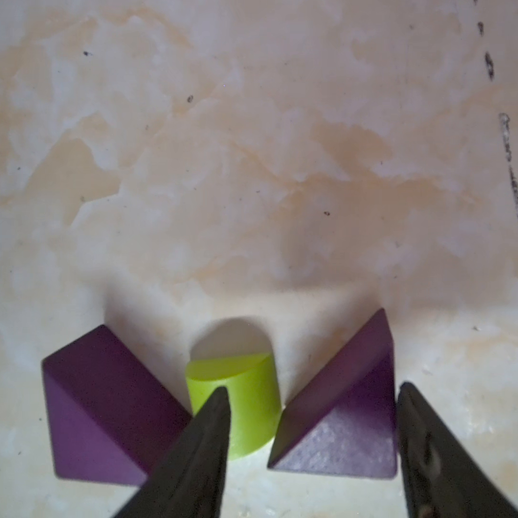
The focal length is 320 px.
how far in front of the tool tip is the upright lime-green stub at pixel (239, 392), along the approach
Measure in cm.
1.6
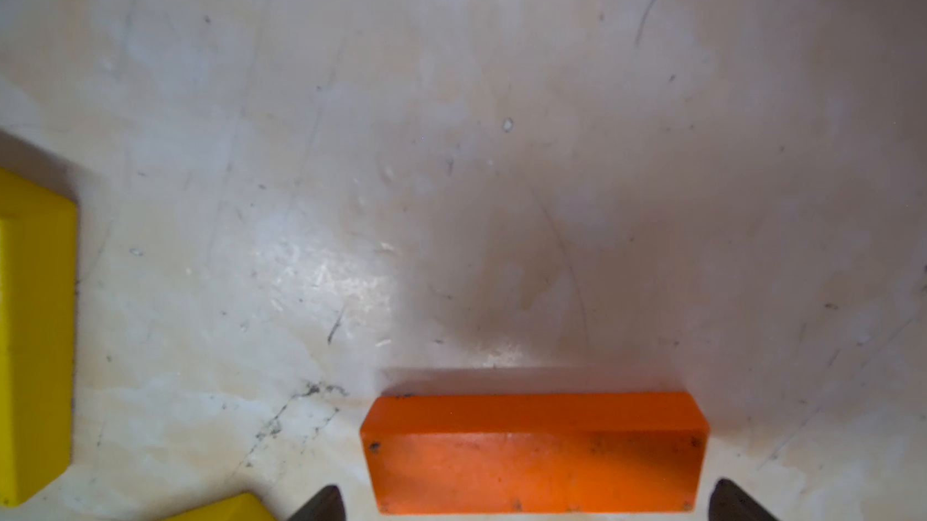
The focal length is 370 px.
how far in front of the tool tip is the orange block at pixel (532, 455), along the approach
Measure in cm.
0.7
